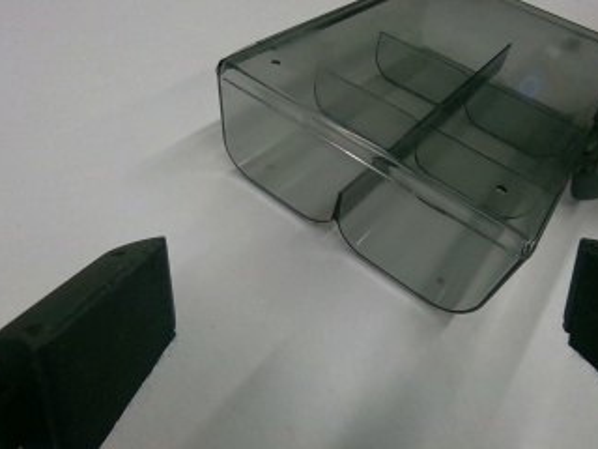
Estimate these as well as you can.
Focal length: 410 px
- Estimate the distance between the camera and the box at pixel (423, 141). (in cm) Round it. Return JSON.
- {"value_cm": 18}
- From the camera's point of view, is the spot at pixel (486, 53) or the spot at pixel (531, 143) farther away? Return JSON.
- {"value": "spot at pixel (486, 53)"}
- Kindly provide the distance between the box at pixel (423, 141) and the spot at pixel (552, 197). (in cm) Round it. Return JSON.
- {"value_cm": 7}
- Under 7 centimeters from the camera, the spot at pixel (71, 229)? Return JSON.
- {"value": false}
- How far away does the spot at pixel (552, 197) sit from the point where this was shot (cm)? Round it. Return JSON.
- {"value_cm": 13}
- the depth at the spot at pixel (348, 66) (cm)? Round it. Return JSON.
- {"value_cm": 22}
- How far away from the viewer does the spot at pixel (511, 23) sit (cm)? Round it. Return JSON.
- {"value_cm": 23}
